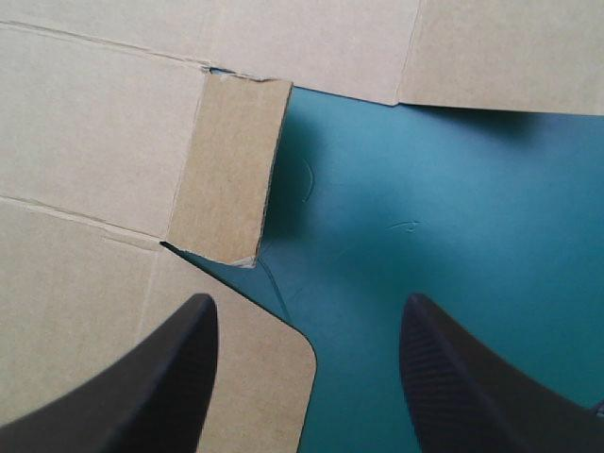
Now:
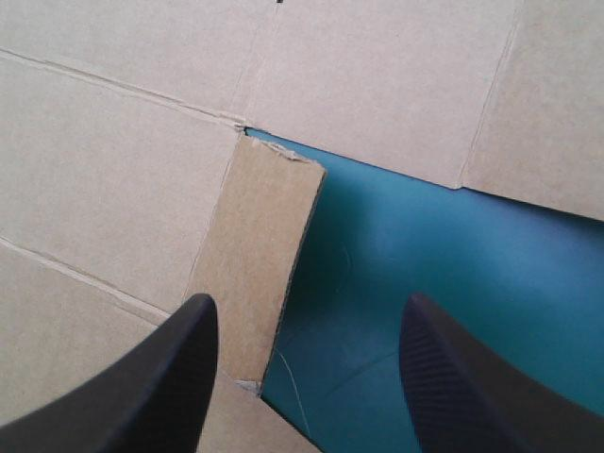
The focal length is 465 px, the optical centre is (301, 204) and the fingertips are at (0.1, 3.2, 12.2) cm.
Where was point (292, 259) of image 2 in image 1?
[271, 155]
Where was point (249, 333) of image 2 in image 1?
[239, 223]
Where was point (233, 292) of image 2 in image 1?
[219, 199]
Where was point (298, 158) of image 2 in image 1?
[267, 78]
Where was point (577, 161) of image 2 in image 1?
[483, 69]
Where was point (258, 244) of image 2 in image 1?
[238, 155]
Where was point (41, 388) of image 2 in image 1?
[40, 322]
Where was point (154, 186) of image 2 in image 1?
[130, 127]
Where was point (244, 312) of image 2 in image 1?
[233, 210]
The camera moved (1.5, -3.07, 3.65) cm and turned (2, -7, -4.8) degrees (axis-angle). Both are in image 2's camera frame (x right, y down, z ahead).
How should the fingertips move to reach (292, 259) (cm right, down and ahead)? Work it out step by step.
Same point in image 1: (271, 155)
Lens distortion: small
Corrected for the turn = (271, 155) rotated by (-2, 7, 4.8) degrees = (331, 171)
Disparity in y = 171 - 259 = -88 px
Pixels from centre = 171 - 204 = -33 px
Depth = (focal length × move down - pixels from centre × move ahead) / disparity = (465 × (-3.07) - (-33) × 3.65) / (-88) = (-1427.55 - (-120.45)) / (-88) = -1307.1 / (-88) = 14.9 cm
Right of the camera = (x - centre x) × depth / focal length = (292 - 301) × 14.9 / 465 = -0.3 cm
Down from the camera = (y - centre y) × depth / focal length = (259 - 204) × 14.9 / 465 = 1.8 cm
Offset = (right, down, depth) - fingertips = (-0.3, 1.8, 14.9) - (0.1, 3.2, 12.2) = (-0.4, -1.4, 2.7) cm
Is that point where the fingertips would close? no
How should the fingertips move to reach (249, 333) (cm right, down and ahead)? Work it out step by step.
Same point in image 1: (239, 223)
Lens distortion: small
Corrected for the turn = (239, 223) rotated by (-2, 7, 4.8) degrees = (294, 236)
Disparity in y = 236 - 333 = -97 px
Pixels from centre = 236 - 204 = 32 px
Depth = (focal length × move down - pixels from centre × move ahead) / disparity = (465 × (-3.07) - 32 × 3.65) / (-97) = (-1427.55 - 116.8) / (-97) = -1544.35 / (-97) = 15.9 cm
Right of the camera = (x - centre x) × depth / focal length = (249 - 301) × 15.9 / 465 = -1.8 cm
Down from the camera = (y - centre y) × depth / focal length = (333 - 204) × 15.9 / 465 = 4.4 cm
Offset = (right, down, depth) - fingertips = (-1.8, 4.4, 15.9) - (0.1, 3.2, 12.2) = (-1.9, 1.2, 3.7) cm
Is that point where the fingertips would close? no
